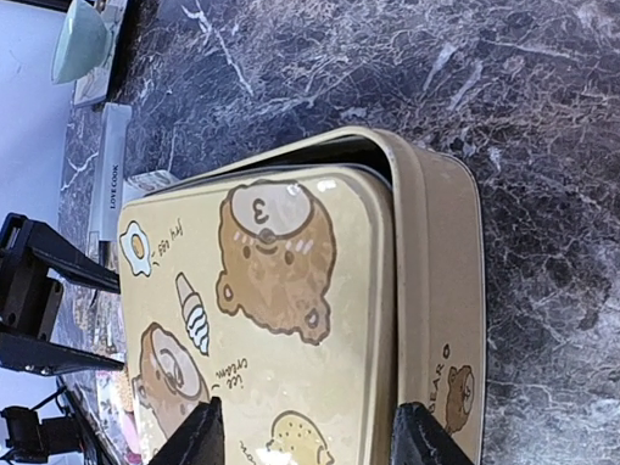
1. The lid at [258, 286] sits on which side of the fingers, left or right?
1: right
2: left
2
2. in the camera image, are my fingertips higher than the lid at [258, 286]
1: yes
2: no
2
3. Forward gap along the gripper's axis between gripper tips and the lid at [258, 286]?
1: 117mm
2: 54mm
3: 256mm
2
